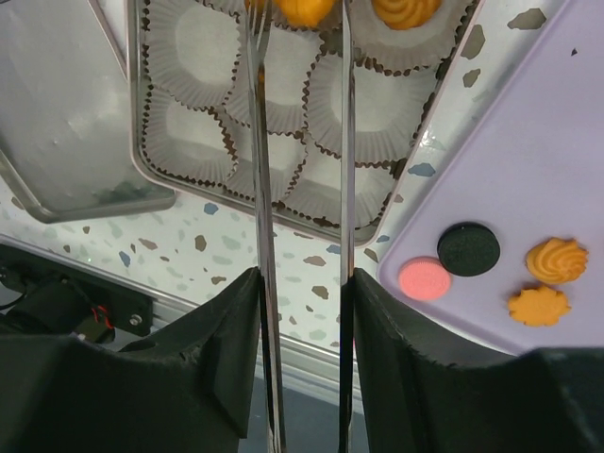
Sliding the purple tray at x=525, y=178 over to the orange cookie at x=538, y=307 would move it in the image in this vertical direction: down.
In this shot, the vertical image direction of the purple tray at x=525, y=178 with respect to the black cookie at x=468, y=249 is up.
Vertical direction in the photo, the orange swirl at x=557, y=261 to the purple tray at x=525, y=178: up.
